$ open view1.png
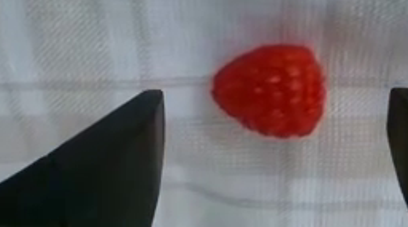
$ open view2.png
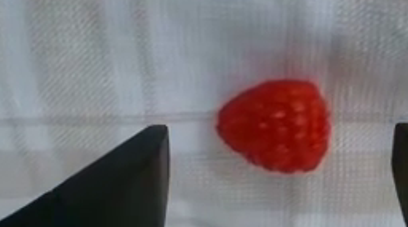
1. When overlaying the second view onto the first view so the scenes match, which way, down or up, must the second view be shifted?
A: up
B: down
A
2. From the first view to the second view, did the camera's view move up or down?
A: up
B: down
A
